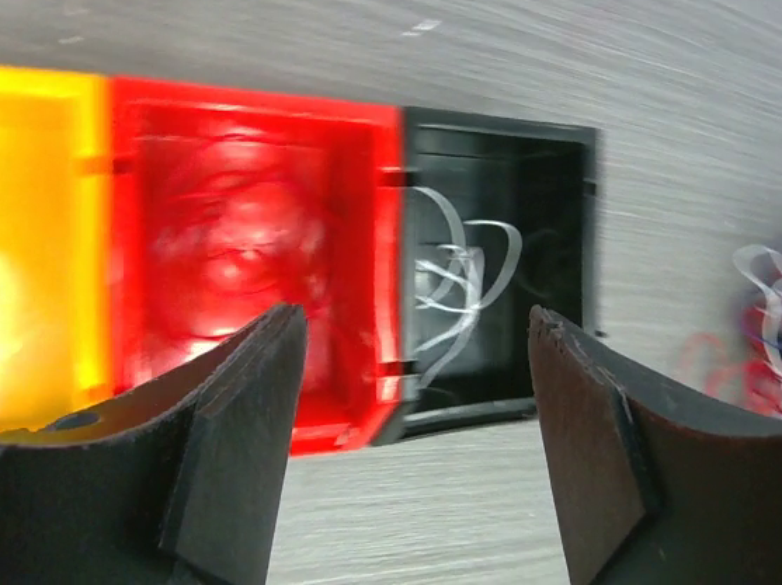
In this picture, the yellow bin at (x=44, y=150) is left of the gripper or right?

Left

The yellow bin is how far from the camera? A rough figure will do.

261 millimeters

